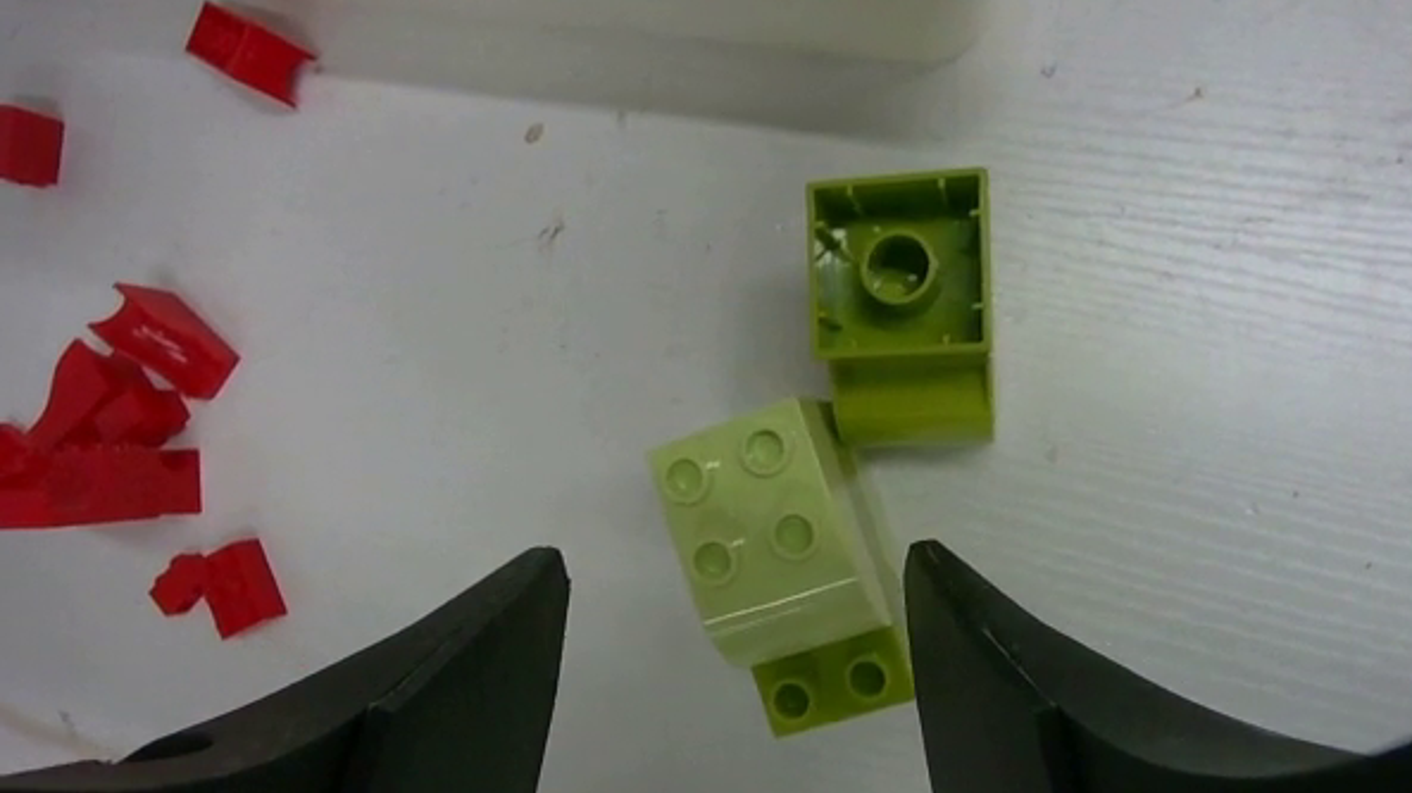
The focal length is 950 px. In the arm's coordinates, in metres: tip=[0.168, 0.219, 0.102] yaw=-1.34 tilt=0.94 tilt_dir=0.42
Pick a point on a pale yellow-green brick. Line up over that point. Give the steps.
Pale yellow-green brick: pixel (767, 527)
Where the gripper would land: (770, 553)
Error right in the image ≈ 0.000 m
Error up in the image ≈ 0.004 m
Image right, in the arm's axes = (cos(yaw), sin(yaw)) = (cos(-1.34), sin(-1.34)) = (0.229, -0.973)
Image up, in the arm's axes = (-sin(yaw), cos(yaw)) = (0.973, 0.229)
Move = error right × image right + error up × image up = 0.000 × (0.229, -0.973) + 0.004 × (0.973, 0.229) = (0.004, 0.001) m
Goal = tip + move = (0.168, 0.219) + (0.004, 0.001) = (0.172, 0.220) m
Length of the move = √(0.004² + 0.001²) = 0.004 m
Already lined up (within 0.02 m)? 0.004 < 0.02, so yes
